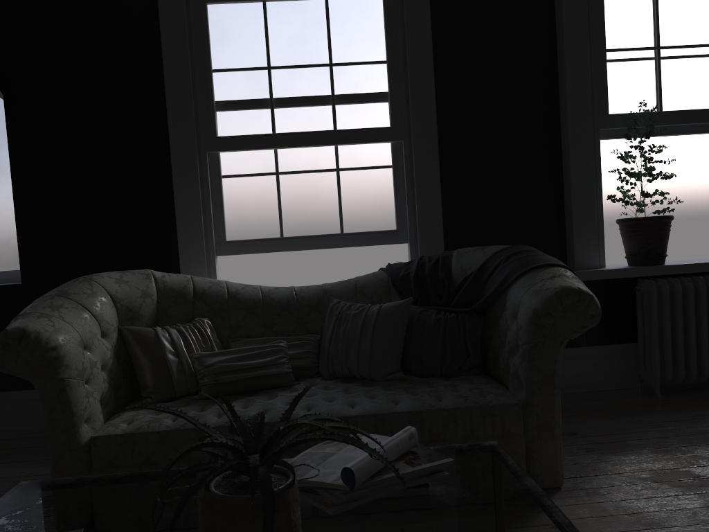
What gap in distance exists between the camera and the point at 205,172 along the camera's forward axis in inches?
167

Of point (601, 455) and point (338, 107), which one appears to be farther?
point (338, 107)

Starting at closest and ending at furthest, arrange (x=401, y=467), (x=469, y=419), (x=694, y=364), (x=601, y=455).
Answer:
(x=401, y=467)
(x=469, y=419)
(x=601, y=455)
(x=694, y=364)

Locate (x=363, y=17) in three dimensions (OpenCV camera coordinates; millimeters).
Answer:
(65, -1808, 4261)

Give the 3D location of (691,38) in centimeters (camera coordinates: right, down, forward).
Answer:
(241, -172, 440)

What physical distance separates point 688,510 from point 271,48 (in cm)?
363

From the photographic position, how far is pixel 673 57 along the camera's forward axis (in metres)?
4.40

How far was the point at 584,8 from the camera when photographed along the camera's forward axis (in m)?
4.29

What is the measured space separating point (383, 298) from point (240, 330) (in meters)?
0.88

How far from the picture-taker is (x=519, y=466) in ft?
5.52

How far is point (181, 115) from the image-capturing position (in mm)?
4171

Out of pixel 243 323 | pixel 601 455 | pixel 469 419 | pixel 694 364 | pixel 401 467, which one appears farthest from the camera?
pixel 694 364

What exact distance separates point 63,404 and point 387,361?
160 cm

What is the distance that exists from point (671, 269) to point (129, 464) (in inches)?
144

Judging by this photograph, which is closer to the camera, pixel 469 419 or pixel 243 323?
pixel 469 419

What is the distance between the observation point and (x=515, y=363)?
2988mm

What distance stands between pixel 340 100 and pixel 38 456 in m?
3.06

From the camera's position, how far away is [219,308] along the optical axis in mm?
3697

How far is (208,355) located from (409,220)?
69.8 inches

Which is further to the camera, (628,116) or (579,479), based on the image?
(628,116)

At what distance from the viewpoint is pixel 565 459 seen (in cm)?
323

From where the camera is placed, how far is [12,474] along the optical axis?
358 cm

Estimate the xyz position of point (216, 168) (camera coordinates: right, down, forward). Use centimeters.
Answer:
(-96, -76, 428)
